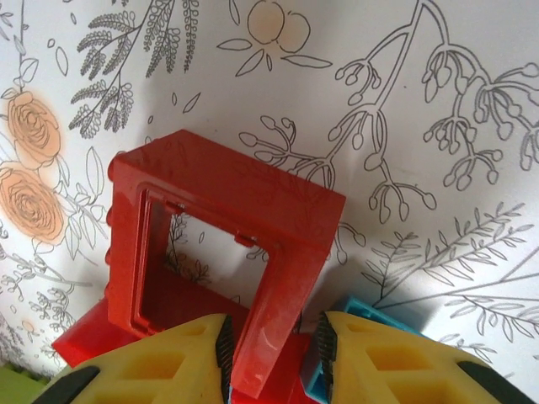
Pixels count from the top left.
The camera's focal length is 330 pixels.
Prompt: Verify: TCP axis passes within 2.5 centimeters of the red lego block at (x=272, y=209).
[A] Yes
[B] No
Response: [B]

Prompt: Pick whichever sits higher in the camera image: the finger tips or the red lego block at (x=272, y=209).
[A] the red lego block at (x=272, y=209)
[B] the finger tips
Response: [A]

